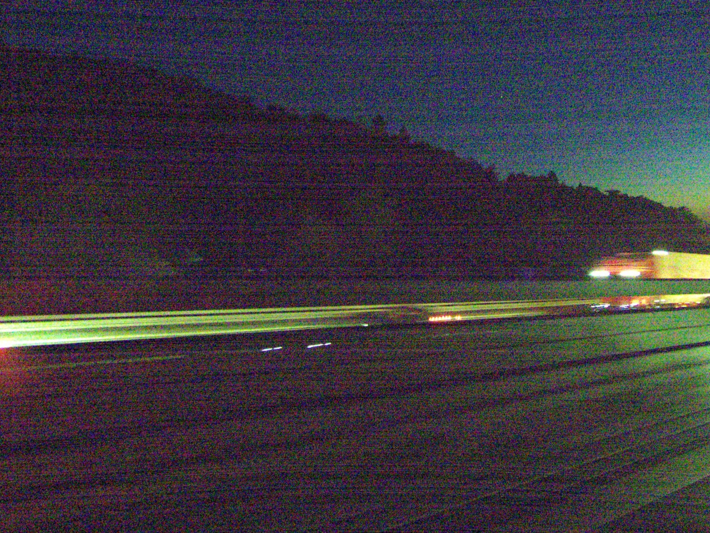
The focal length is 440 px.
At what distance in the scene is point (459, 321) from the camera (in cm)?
315

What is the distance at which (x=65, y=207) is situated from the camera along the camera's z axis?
130 ft

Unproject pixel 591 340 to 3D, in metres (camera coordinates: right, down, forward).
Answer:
(2.07, 0.62, 3.71)

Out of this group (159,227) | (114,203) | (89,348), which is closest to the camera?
(89,348)

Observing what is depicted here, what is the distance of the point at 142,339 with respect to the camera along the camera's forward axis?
220 centimetres

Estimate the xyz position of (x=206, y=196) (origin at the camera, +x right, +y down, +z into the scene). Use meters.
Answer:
(-26.07, -11.79, 78.81)

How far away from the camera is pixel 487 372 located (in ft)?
10.4

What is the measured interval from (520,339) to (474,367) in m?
0.49

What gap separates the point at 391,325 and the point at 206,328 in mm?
1177

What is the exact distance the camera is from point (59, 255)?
38702 millimetres

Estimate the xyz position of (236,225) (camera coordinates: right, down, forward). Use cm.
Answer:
(-2135, -710, 8095)

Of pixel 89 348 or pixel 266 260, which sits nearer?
pixel 89 348

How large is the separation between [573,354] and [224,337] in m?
2.87

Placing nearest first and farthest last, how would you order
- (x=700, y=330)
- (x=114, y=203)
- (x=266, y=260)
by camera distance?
(x=700, y=330) < (x=114, y=203) < (x=266, y=260)

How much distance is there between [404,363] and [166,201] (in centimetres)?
4493

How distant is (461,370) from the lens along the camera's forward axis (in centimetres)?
303

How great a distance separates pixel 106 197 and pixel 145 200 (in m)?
4.77

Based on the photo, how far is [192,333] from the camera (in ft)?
8.07

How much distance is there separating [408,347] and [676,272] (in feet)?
102

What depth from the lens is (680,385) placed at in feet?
16.1

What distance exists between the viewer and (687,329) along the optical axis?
449 cm

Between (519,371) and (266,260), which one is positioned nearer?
(519,371)
